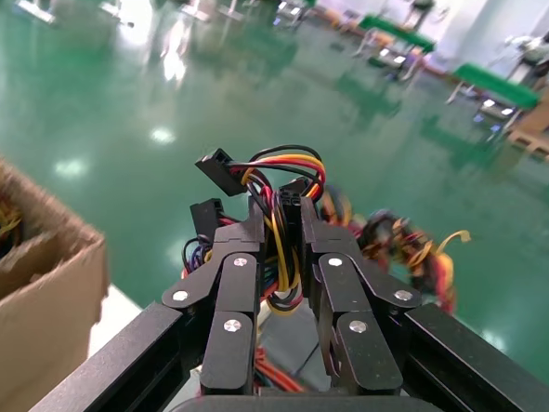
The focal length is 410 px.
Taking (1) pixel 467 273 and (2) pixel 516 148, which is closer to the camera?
(1) pixel 467 273

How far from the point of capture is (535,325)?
222.7 cm

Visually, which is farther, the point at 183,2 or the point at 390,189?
the point at 183,2

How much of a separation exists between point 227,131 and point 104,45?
1.444 meters

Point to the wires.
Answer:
(281, 240)

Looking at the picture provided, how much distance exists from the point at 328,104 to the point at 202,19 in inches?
86.34

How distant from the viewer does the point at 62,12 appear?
3509 millimetres

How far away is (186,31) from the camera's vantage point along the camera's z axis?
4363 mm

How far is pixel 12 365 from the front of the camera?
1.265 feet

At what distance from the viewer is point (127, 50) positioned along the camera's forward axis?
3340mm

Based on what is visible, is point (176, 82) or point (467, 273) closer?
point (467, 273)

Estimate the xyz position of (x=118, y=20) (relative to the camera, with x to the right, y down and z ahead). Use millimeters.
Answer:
(-1526, -1806, 3853)

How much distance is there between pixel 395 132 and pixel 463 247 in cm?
165.0

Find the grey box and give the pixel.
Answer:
[294,345]

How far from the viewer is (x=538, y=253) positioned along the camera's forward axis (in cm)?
289.7

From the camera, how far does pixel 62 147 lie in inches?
79.83

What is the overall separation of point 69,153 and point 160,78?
4.410 ft

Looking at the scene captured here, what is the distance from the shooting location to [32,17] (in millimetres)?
3233

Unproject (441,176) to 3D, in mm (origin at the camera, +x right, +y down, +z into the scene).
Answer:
(1398, -250, 3468)
